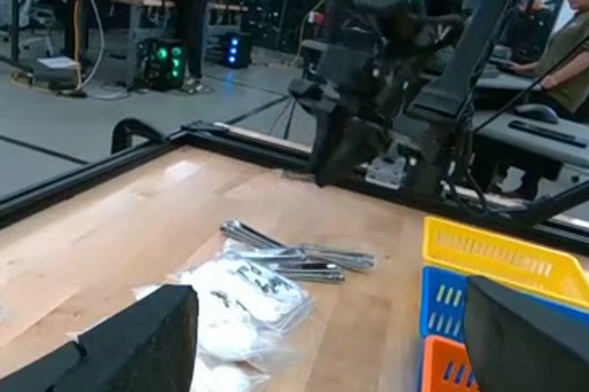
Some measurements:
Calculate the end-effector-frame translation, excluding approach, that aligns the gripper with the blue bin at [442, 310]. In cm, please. 12.3 cm right; 17.5 cm down
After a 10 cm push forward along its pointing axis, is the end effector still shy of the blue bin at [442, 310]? yep
